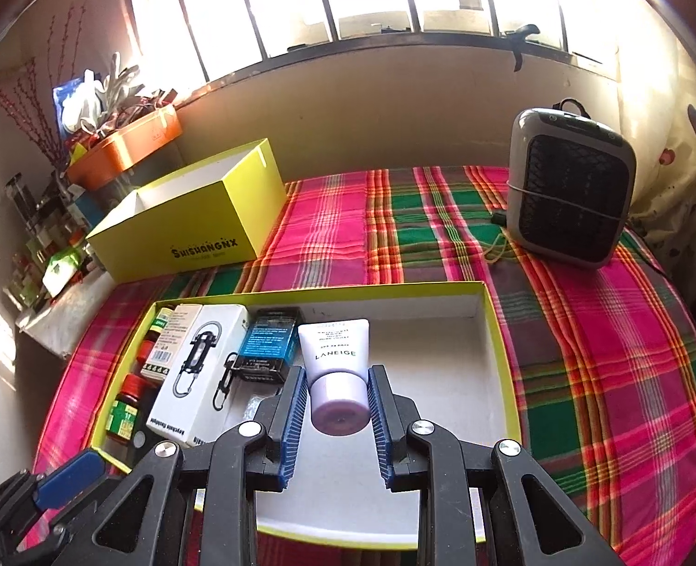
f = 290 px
Let me know the depth of point (x=405, y=498). 4.6 inches.
Please report the distance between the lens and point (x=402, y=186). 14.1 inches.
How far does point (x=287, y=369) lie from the point of view of this shot? 6.9 inches.
What distance is point (x=284, y=178) from the camera at? 21.4 inches.
So how far away from us is point (x=526, y=106) in this picture? 13.8 inches.
is the camera less than 5 inches away from point (x=203, y=271)
Answer yes or no. No.
